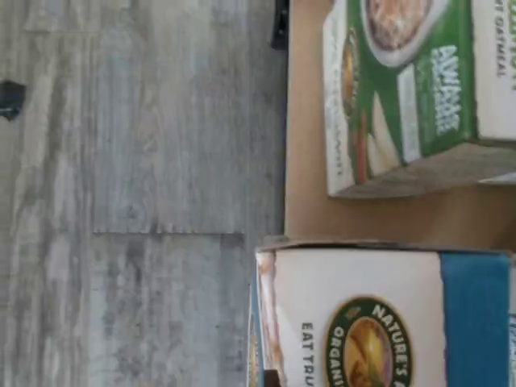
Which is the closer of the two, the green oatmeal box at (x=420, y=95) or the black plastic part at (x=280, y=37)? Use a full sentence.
Checking the green oatmeal box at (x=420, y=95) against the black plastic part at (x=280, y=37), the one with less depth is the green oatmeal box.

